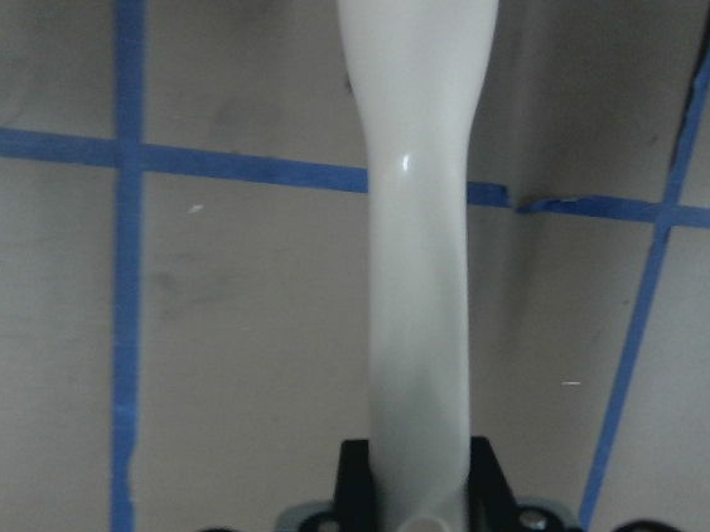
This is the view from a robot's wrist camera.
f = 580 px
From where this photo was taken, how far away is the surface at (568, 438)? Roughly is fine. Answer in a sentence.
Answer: From where the picture was taken, the surface at (568, 438) is about 30 centimeters away.
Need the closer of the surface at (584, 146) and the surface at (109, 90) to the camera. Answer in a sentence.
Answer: Of the surface at (584, 146) and the surface at (109, 90), nearest the camera position is the surface at (109, 90).
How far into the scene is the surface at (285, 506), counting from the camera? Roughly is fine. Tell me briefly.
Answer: The scene depth at the surface at (285, 506) is 28 centimeters.
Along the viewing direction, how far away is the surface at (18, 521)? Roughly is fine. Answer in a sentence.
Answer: The camera sees the surface at (18, 521) at a depth of 25 centimeters.
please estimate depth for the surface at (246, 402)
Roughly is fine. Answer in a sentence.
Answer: The z-distance from the camera to the surface at (246, 402) is 25 centimeters.
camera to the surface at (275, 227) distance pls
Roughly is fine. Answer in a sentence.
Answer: The photo places the surface at (275, 227) at a depth of 23 centimeters.
